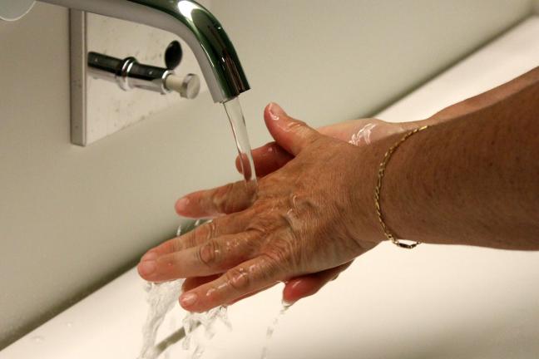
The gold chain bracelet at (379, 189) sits 29.9 inches from the camera.
